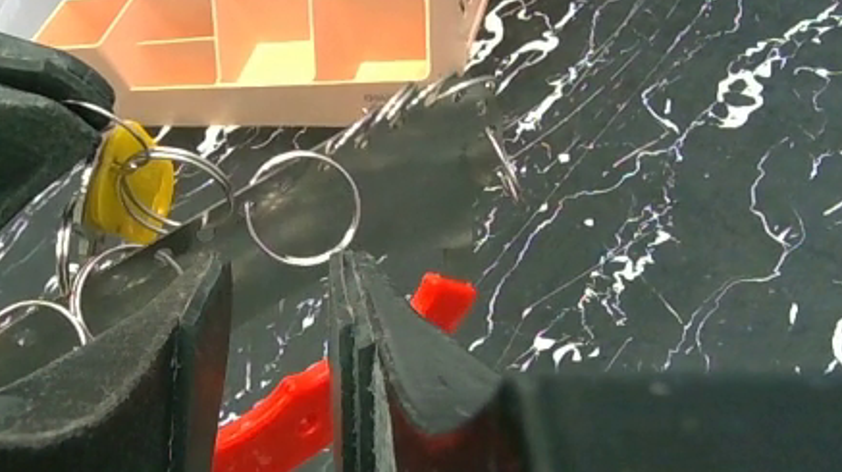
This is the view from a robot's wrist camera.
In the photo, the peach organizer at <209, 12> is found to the left of the gripper.
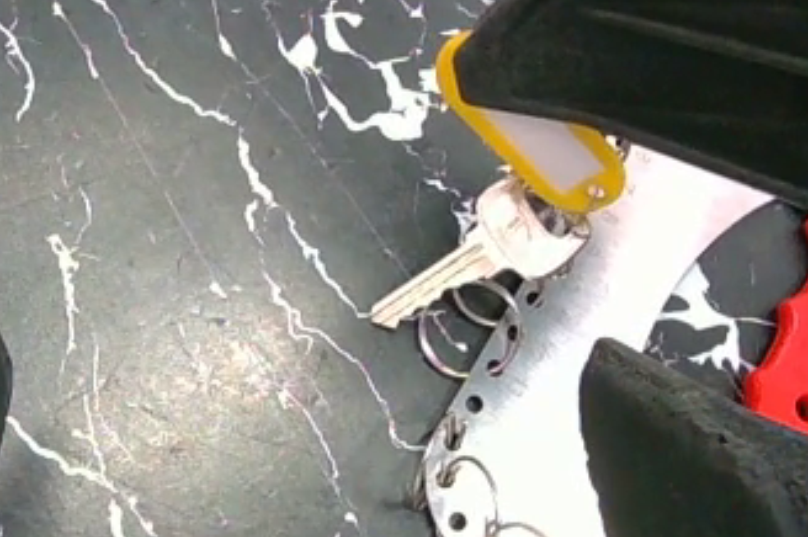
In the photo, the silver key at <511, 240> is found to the right of the gripper.
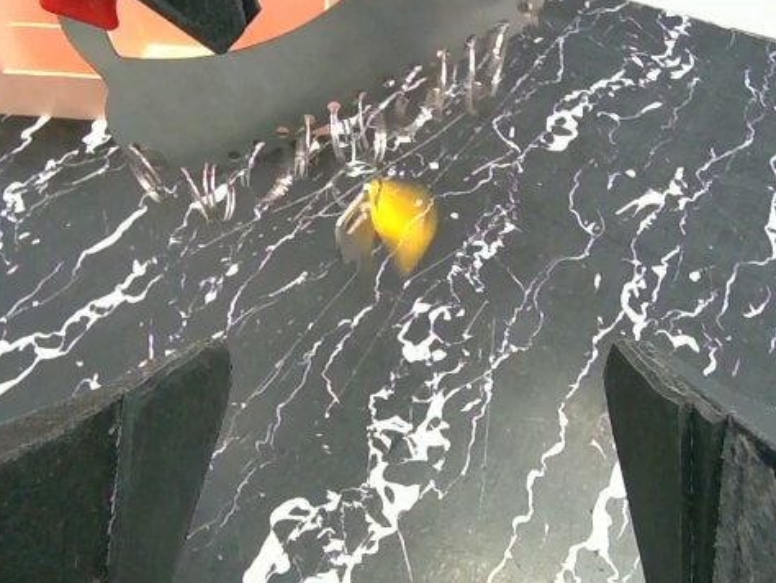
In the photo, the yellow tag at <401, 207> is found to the left of the gripper.
